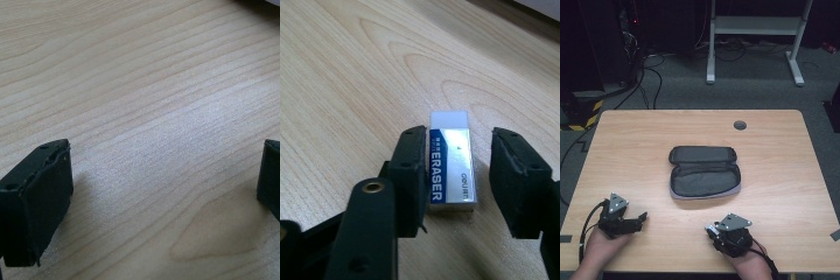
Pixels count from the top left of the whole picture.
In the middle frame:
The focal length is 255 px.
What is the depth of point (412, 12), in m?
0.168
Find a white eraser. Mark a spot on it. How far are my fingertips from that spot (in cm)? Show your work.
Where the fingertips would meet: pixel (458, 154), depth ≈ 11.2 cm
White eraser: pixel (452, 160), depth ≈ 9.0 cm
Forward = object depth - fingertip depth = 9.0 - 11.2 = -2.2 cm
Right of the fingertips ≈ -0.4 cm
Down from the fingertips ≈ 0.1 cm
Straight-line distance = sqrt(forward^2 + right^2 + down^2) = sqrt((-2.2)^2 + (-0.4)^2 + 0.1^2) = 2.2 cm
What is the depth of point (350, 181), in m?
0.110
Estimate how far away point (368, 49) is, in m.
0.150
